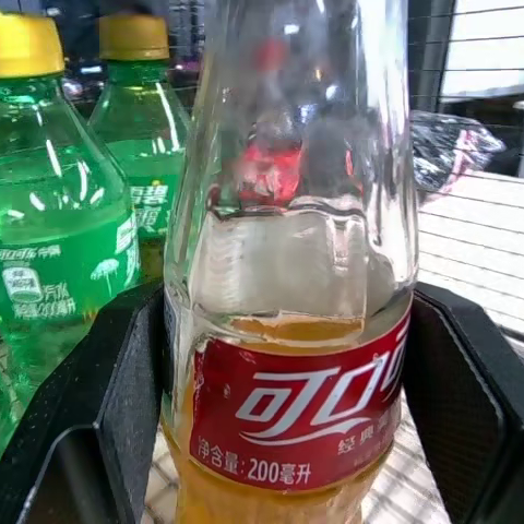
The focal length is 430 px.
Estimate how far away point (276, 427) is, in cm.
7.6
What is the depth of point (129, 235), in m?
0.16
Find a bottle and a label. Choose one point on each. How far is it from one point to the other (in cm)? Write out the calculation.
Bottle: pixel (40, 207), depth ~ 13.9 cm
Label: pixel (284, 423), depth ~ 7.5 cm
Gap across the image ~ 8.6 cm
Depth gap = 13.9 - 7.5 = 6.4 cm
Total distance = sqrt(gap across the image**2 + depth gap**2) = sqrt(8.6**2 + 6.4**2) = 10.7 cm
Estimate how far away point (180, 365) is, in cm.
8.1
